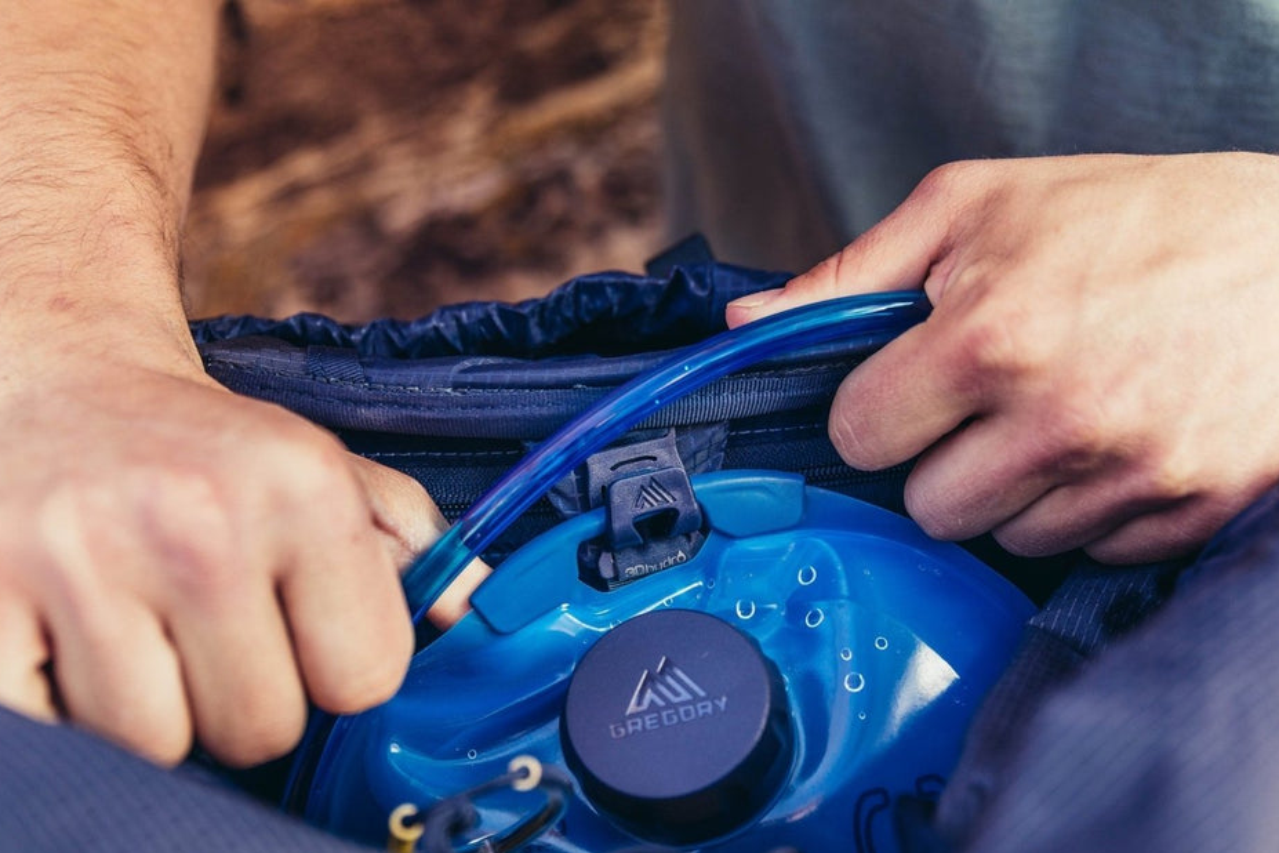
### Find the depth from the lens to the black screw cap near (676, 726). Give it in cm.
The camera is 39.7 cm from the black screw cap near (676, 726).

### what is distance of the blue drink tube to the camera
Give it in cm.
42.9 cm, roughly.

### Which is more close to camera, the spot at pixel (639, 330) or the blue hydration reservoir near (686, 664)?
Going with the blue hydration reservoir near (686, 664).

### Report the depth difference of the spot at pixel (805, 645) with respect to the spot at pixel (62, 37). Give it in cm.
Roughly -12.6 cm.

